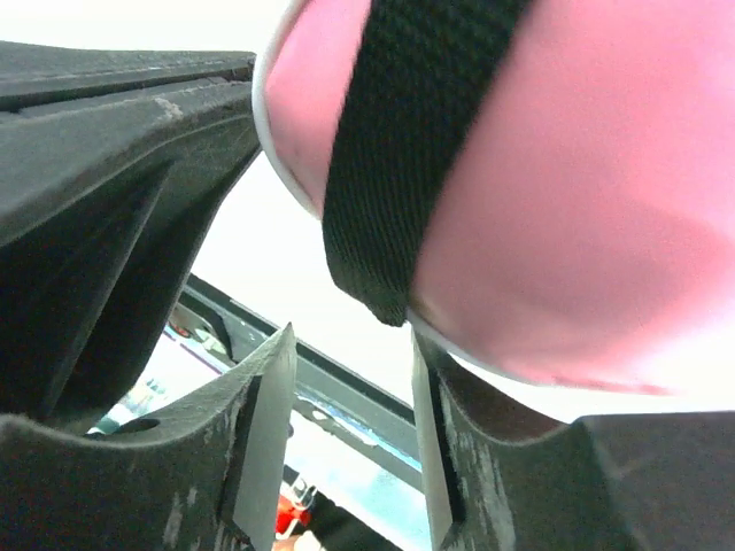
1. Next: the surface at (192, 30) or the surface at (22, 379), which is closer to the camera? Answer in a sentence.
Out of the surface at (192, 30) and the surface at (22, 379), closest to the camera is the surface at (22, 379).
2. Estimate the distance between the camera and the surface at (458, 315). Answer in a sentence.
Measured from the camera, the surface at (458, 315) is 85 millimetres away.
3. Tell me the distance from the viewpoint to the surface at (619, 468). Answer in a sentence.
The depth of the surface at (619, 468) is 33 millimetres.
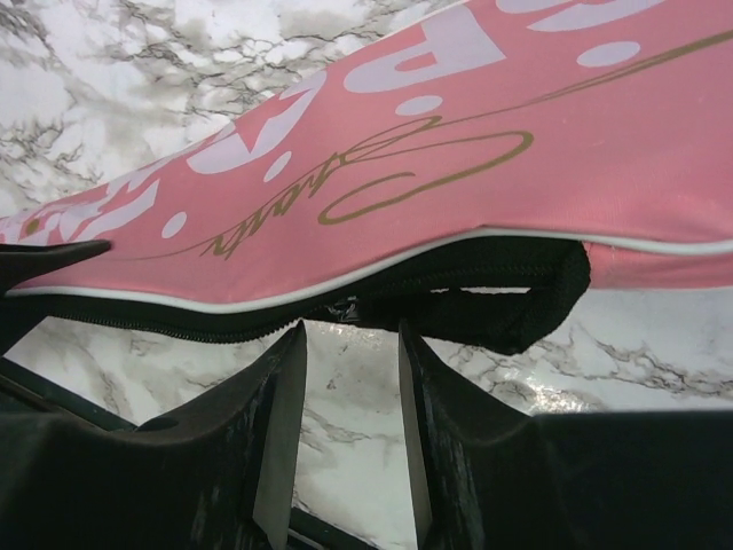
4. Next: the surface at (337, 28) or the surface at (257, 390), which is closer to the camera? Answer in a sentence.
Out of the surface at (337, 28) and the surface at (257, 390), closest to the camera is the surface at (257, 390).
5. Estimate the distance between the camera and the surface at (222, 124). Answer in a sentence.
Measured from the camera, the surface at (222, 124) is 341 millimetres away.
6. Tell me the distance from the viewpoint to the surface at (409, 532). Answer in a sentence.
The depth of the surface at (409, 532) is 334 millimetres.
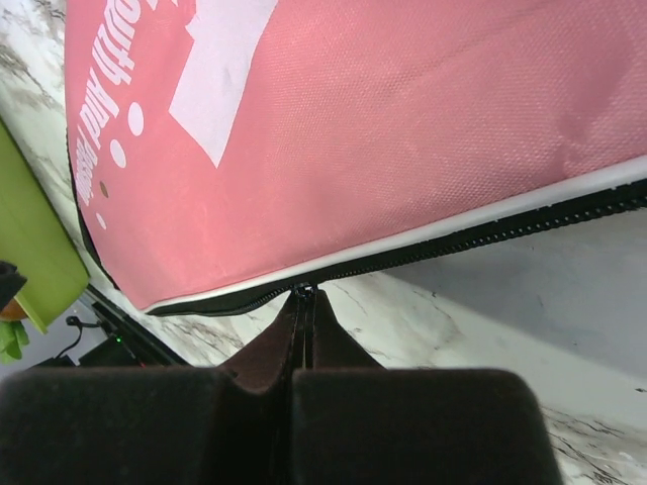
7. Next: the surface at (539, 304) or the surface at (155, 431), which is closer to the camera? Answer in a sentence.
Out of the surface at (539, 304) and the surface at (155, 431), closest to the camera is the surface at (155, 431).
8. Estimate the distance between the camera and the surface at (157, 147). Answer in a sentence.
Measured from the camera, the surface at (157, 147) is 161 millimetres away.
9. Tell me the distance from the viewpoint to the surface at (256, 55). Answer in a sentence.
The depth of the surface at (256, 55) is 116 millimetres.
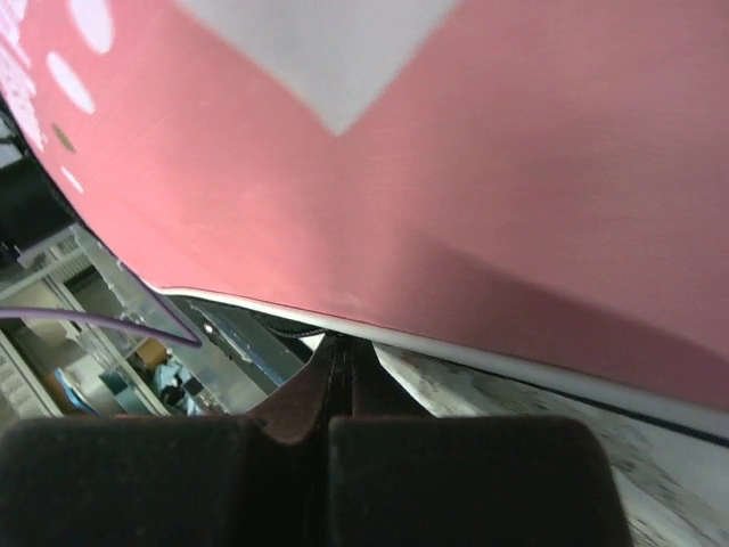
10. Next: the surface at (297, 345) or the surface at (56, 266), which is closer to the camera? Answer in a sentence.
Out of the surface at (297, 345) and the surface at (56, 266), closest to the camera is the surface at (297, 345).
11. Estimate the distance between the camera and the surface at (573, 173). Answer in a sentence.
Measured from the camera, the surface at (573, 173) is 70 millimetres away.
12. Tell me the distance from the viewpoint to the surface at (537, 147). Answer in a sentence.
The depth of the surface at (537, 147) is 71 millimetres.
